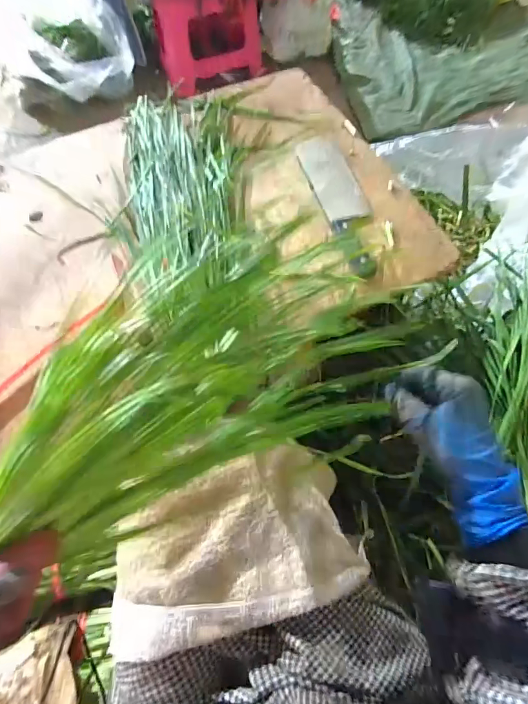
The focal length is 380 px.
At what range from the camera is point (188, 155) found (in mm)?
587

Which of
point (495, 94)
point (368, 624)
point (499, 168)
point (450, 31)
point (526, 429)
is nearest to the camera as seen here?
point (368, 624)

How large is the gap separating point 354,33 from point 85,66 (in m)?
0.98

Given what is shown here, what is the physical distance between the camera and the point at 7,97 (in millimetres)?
1329

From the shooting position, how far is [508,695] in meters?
0.26

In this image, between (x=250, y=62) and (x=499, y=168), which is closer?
(x=499, y=168)

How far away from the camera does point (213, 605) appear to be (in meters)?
0.36

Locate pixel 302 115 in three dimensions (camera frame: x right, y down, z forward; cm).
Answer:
(6.6, -40.6, 64.6)

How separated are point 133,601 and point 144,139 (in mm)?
637

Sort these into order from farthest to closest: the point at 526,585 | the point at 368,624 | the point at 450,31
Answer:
the point at 450,31
the point at 368,624
the point at 526,585

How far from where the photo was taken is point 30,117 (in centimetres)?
126.0

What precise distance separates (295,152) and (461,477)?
52.7 centimetres

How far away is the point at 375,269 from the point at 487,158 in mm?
430

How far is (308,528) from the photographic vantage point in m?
0.39

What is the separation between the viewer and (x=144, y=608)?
35.7cm

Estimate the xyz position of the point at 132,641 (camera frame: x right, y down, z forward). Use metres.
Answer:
(-0.123, 0.271, 0.352)

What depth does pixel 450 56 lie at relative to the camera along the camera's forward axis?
1345mm

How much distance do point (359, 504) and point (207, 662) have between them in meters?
0.32

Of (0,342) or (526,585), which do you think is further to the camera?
(0,342)

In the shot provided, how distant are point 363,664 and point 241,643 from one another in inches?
4.54

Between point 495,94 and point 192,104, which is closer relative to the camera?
point 192,104

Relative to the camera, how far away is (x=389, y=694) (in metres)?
0.33

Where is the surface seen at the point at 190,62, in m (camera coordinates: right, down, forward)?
(-0.238, -0.940, 1.224)
